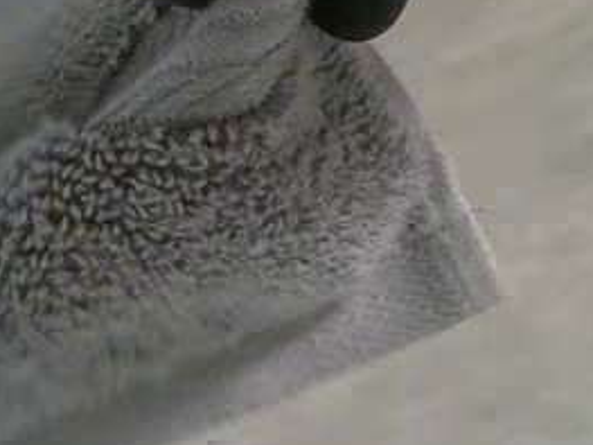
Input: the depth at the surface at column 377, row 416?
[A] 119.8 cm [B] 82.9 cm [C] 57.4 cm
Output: [C]
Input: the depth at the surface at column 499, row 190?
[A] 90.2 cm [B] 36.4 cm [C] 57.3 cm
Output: [C]
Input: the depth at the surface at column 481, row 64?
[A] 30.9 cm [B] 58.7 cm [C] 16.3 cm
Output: [B]
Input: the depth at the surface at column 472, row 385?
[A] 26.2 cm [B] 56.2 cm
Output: [B]
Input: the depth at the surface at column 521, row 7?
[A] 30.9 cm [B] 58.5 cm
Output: [B]
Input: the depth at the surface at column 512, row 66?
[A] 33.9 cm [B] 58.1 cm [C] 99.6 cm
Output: [B]
